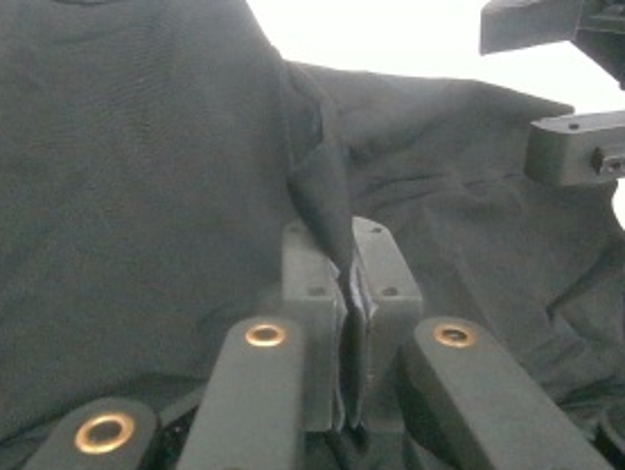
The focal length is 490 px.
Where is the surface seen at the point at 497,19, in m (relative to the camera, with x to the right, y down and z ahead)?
(0.076, -0.090, 0.206)

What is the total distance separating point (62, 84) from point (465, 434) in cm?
16.9

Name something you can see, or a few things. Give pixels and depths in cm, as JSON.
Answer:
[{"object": "black cloth", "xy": [86, 184], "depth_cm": 15.2}]

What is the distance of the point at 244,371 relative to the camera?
64 mm

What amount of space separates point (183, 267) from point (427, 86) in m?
0.15

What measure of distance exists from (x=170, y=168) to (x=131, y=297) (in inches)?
1.99

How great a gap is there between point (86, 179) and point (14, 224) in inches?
1.05

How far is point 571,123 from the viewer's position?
0.494 ft

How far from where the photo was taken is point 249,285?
0.16 meters

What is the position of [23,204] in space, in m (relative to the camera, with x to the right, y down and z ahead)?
(-0.085, -0.009, 0.139)

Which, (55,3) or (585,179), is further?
(55,3)

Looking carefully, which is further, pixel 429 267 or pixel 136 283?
pixel 429 267

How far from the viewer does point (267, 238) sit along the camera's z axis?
17.2cm

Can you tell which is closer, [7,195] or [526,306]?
[7,195]

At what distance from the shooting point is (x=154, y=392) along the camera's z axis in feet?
0.40

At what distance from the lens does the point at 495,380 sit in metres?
0.06

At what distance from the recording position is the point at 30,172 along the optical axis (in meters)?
0.14

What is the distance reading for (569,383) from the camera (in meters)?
0.20
